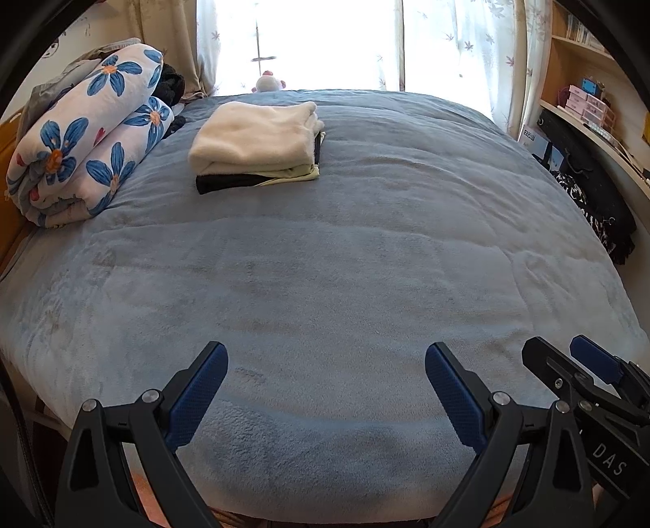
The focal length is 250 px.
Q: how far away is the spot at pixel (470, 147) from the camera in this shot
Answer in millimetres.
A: ~615 mm
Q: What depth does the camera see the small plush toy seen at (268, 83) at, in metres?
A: ~1.033 m
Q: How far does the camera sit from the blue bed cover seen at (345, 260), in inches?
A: ~13.6 in
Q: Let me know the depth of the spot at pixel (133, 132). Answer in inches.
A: ~20.6 in
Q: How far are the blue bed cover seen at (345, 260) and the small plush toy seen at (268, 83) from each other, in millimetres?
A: ~1268 mm
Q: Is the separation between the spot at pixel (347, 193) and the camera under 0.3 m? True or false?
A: False
